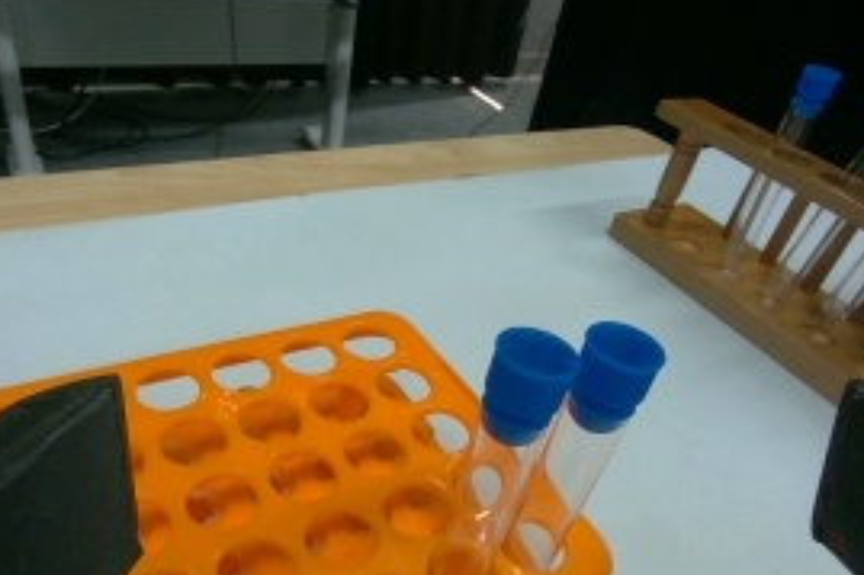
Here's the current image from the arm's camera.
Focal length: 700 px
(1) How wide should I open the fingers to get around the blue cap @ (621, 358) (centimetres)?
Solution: Probably around 1.3 centimetres.
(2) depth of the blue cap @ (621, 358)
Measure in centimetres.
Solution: Maybe 13.7 centimetres.
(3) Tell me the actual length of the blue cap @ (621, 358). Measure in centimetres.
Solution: close to 2.3 centimetres
